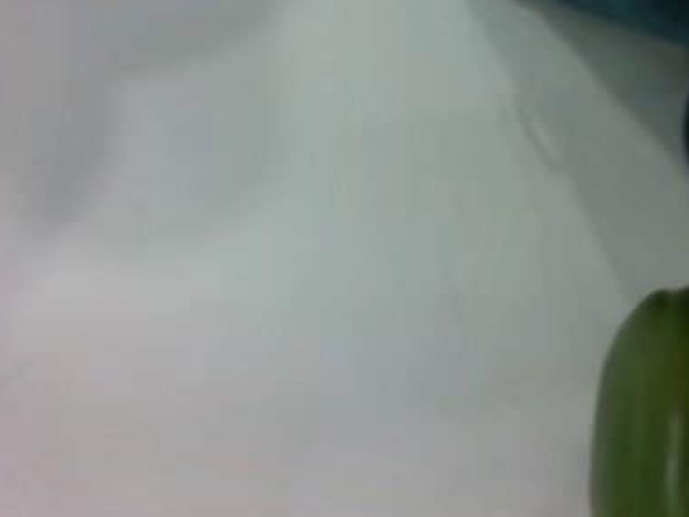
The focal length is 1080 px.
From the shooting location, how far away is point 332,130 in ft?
0.970

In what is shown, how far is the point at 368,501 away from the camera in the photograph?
10.11 inches

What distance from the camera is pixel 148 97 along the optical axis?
0.310 meters

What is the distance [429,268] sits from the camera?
27.4 cm

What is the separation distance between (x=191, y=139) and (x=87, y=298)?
0.166 ft

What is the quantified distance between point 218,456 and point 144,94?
10.6 centimetres

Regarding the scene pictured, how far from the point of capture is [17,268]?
11.84 inches

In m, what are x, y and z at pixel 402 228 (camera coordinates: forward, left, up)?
(0.280, -0.015, 0.008)

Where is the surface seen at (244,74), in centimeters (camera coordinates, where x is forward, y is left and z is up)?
(30.7, 2.8, 5.2)

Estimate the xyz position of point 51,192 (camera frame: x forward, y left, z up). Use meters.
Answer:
(0.305, 0.079, 0.018)

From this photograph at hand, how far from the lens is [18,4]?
329 mm

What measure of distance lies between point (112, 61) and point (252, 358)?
101 millimetres

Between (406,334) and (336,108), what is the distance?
0.069 m

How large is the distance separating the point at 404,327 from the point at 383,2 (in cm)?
9.7

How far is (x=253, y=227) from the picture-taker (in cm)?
28.9

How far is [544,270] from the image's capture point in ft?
0.872

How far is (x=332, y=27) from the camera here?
30.6cm
